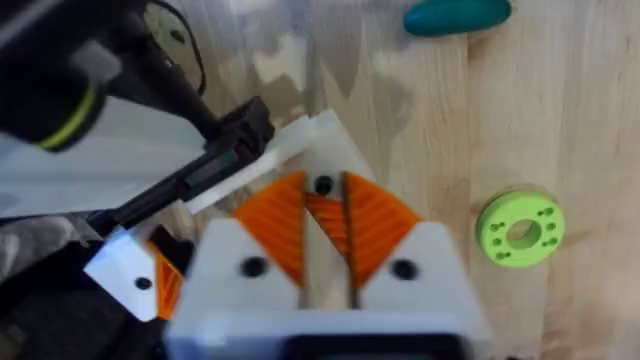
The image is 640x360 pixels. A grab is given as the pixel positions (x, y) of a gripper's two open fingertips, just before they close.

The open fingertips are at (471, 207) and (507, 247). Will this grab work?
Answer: No

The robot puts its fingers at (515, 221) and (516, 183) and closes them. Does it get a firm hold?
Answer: Yes

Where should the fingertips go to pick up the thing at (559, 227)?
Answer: [[487, 259], [501, 189]]

